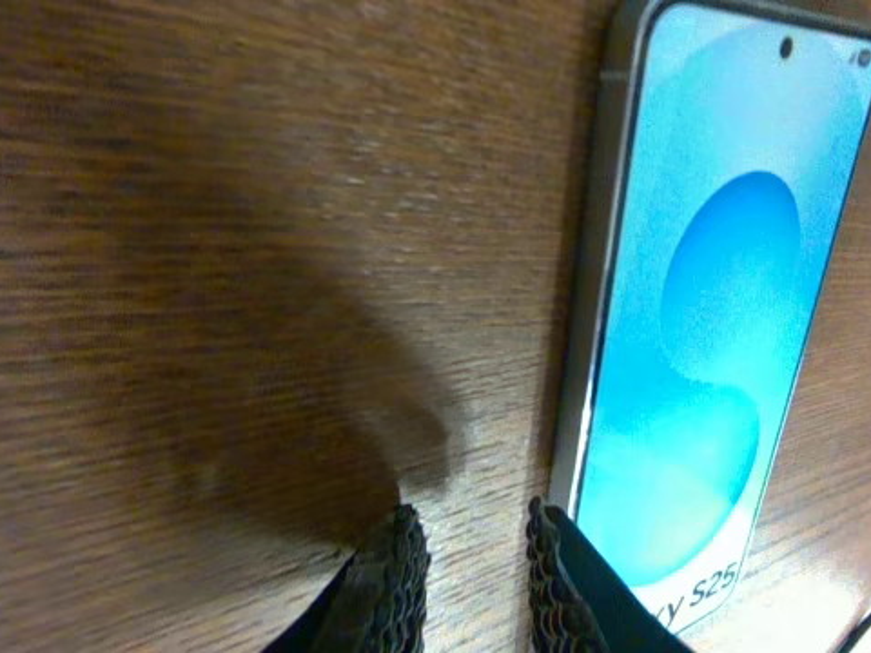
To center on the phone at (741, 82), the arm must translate right.
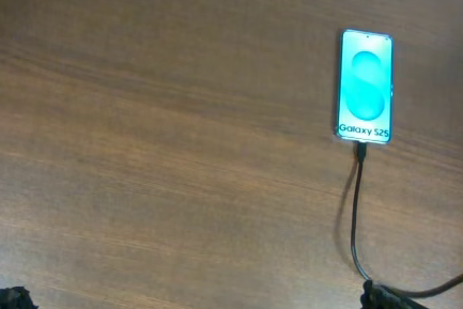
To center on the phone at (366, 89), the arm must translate right.
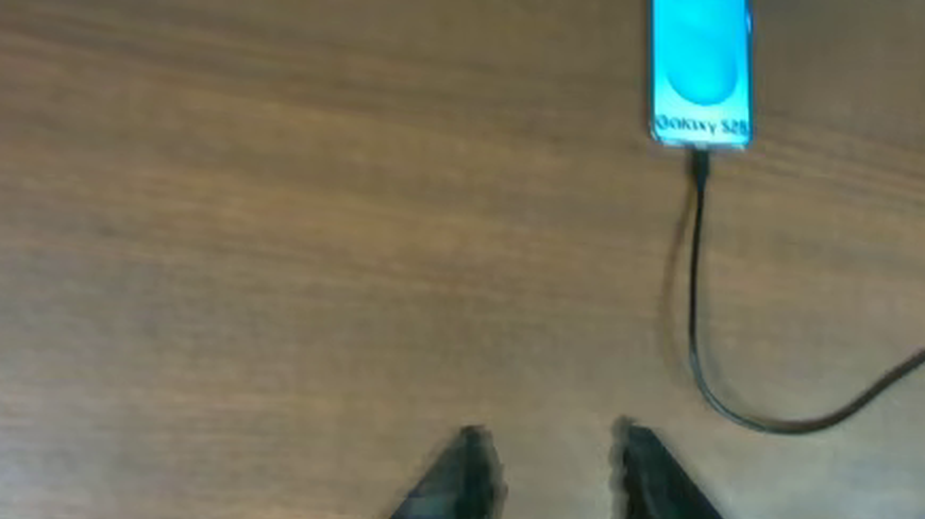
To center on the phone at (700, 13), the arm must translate right.
